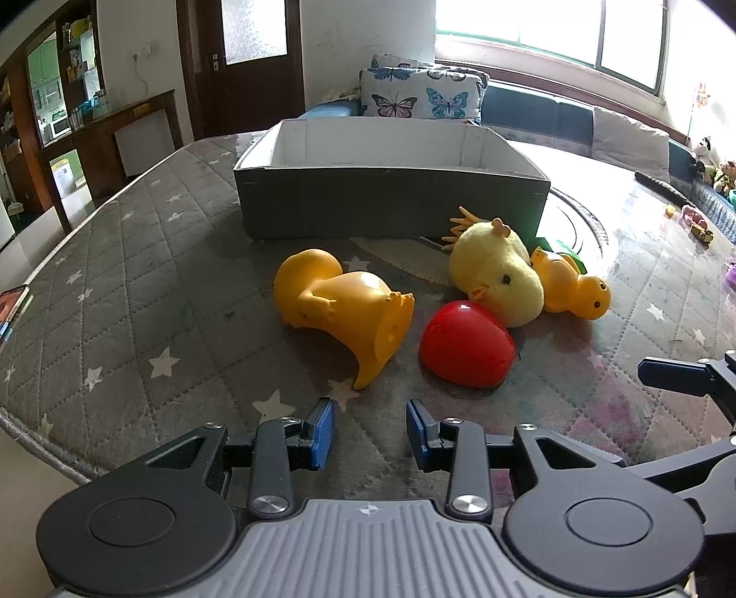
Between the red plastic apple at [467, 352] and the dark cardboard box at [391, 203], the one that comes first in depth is the red plastic apple.
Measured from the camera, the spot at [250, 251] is 29.2 cm away.
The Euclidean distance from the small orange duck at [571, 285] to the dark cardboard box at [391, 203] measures 15.9 cm.
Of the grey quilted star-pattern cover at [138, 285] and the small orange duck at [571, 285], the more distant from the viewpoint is the grey quilted star-pattern cover.
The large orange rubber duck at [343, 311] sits 17.6 cm from the camera.
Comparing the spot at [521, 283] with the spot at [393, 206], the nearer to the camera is the spot at [521, 283].
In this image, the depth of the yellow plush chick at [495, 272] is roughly 20.1 cm.
